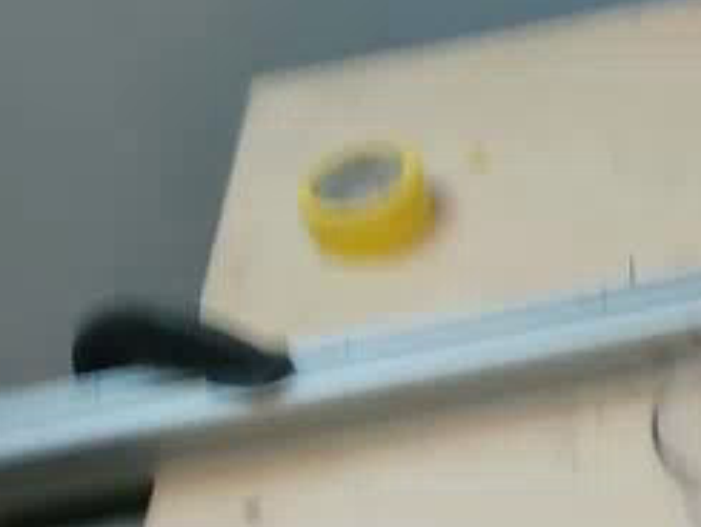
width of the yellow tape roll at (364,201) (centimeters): 5
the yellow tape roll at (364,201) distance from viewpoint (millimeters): 722
